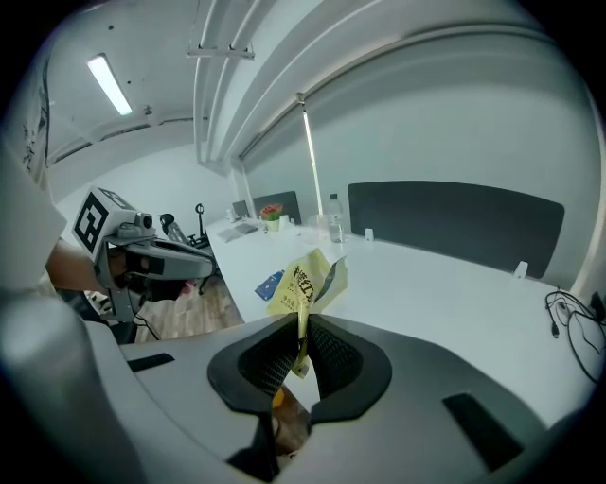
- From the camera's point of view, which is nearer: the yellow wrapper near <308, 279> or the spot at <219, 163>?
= yellow wrapper near <308, 279>
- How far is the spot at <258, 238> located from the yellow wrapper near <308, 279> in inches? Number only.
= 34.3
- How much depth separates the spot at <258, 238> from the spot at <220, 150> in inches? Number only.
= 45.6
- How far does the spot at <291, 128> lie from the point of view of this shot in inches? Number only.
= 42.6
